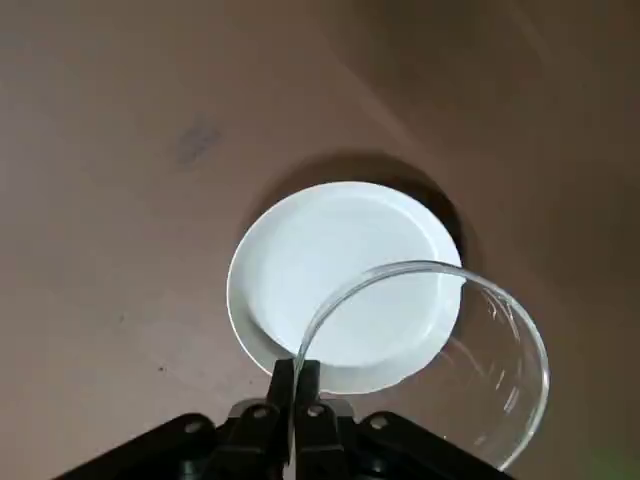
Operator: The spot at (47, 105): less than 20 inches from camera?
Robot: Yes.
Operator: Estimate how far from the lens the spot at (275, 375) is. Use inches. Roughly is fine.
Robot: 5
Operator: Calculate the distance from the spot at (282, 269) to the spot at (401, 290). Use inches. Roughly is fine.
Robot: 4
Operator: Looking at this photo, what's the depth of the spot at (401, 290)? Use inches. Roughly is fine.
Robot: 13
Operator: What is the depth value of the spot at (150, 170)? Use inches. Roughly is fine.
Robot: 11
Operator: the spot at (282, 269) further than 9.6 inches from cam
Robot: Yes.
